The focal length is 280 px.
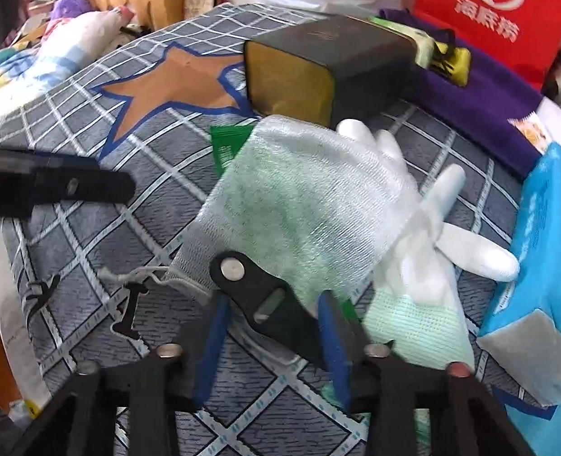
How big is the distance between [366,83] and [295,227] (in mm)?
106

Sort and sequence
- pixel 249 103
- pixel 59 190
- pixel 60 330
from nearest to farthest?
pixel 59 190, pixel 60 330, pixel 249 103

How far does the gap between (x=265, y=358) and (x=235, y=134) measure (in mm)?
122

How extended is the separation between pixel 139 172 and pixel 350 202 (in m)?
0.135

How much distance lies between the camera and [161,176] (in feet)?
0.531

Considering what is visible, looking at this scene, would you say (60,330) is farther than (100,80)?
No

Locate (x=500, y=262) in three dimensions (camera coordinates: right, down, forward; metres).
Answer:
(0.108, 0.017, 0.104)

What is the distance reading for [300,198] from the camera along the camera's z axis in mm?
124

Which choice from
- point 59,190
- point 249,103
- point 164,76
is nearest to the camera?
point 59,190

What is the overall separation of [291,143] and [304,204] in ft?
0.095

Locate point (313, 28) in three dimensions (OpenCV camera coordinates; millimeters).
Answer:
(24, -142, 160)

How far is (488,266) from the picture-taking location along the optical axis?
108 millimetres

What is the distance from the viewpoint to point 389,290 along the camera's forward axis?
0.120 metres

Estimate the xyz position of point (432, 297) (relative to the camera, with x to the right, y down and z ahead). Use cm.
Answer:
(6.6, 3.0, 10.6)

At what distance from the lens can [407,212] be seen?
4.31 inches

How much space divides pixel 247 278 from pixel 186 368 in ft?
0.156

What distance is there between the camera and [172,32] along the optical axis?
0.301 meters

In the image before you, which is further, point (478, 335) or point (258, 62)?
point (258, 62)

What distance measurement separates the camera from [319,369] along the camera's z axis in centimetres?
11.0

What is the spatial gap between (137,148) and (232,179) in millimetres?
100

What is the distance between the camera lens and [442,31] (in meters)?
0.238

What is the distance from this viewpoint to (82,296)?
0.398 ft
